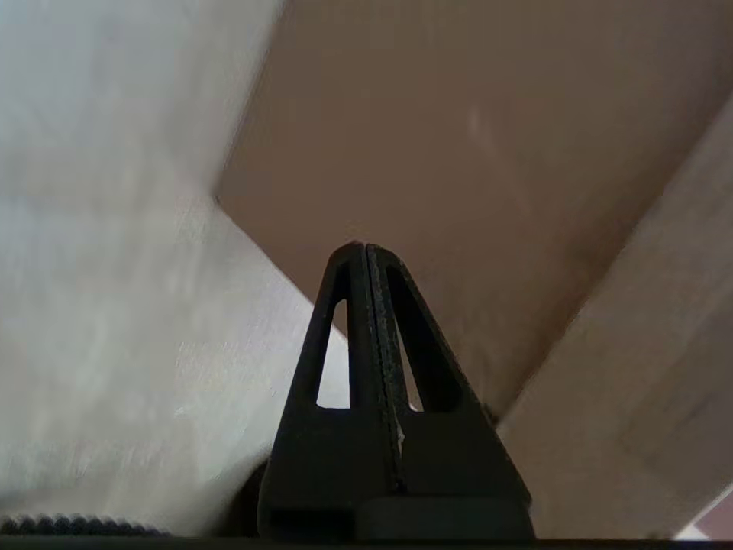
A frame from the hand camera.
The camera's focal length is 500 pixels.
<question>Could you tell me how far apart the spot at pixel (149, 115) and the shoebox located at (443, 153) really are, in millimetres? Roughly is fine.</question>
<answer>85 mm</answer>
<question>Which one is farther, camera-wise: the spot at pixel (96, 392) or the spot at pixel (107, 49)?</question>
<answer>the spot at pixel (96, 392)</answer>
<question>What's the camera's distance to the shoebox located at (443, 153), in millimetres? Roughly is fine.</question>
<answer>139 mm</answer>
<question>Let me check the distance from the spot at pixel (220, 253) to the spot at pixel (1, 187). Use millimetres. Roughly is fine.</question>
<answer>94 mm</answer>
